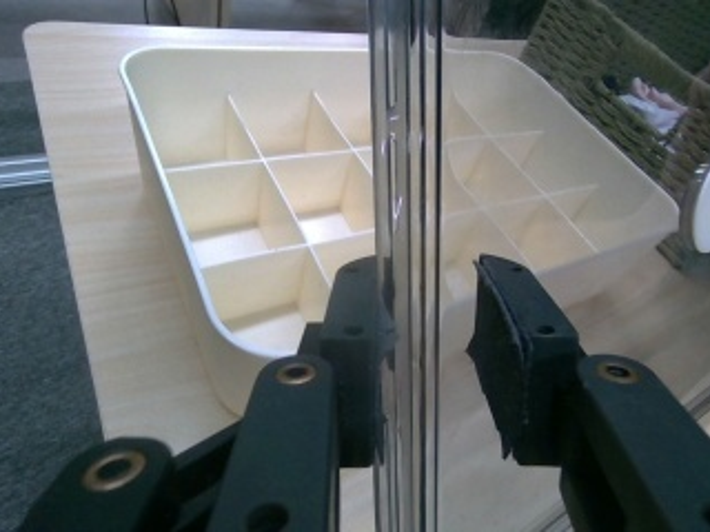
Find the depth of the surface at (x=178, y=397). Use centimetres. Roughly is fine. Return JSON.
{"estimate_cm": 22}
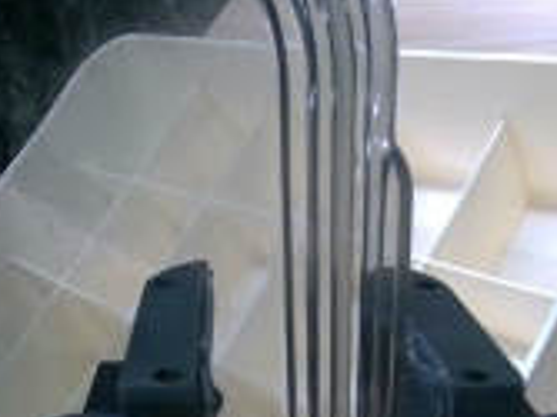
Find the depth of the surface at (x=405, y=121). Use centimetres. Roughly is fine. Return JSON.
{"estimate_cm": 31}
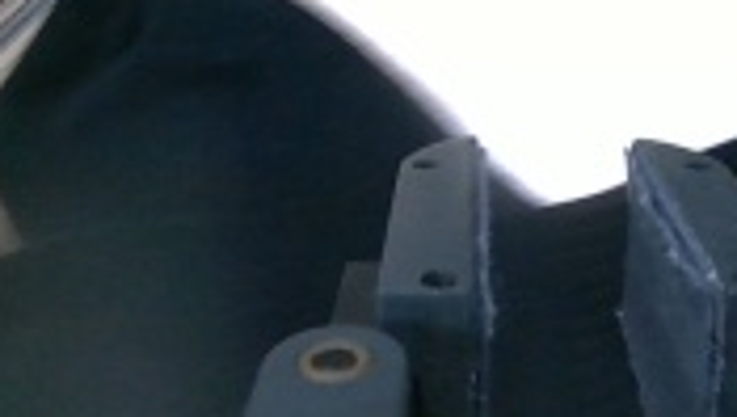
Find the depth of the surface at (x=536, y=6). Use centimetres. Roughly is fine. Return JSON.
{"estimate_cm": 18}
